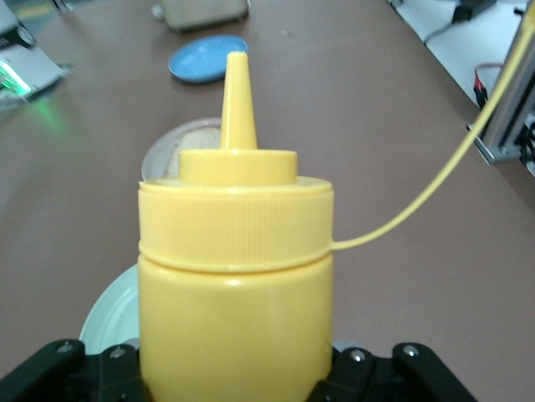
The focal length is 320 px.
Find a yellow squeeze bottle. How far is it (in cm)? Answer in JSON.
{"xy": [235, 263], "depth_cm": 7.3}
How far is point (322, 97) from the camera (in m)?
0.644
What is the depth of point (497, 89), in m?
0.414
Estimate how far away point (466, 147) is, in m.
0.484
